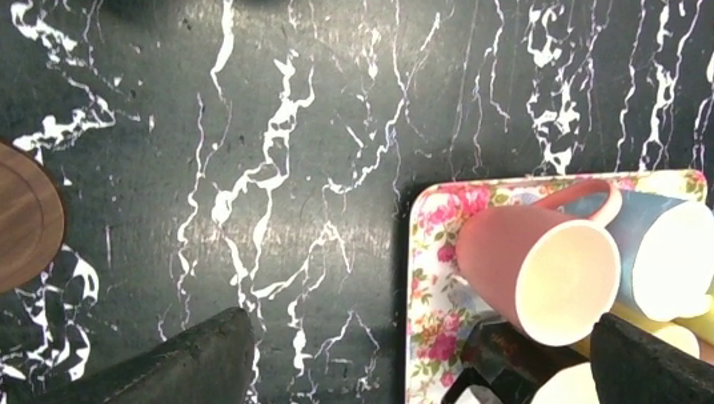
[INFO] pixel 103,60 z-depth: 34.1 cm
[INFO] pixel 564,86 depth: 43.8 cm
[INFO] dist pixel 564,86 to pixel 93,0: 31.7 cm
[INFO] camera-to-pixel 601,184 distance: 38.1 cm
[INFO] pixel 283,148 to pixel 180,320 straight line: 13.0 cm
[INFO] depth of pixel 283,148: 38.2 cm
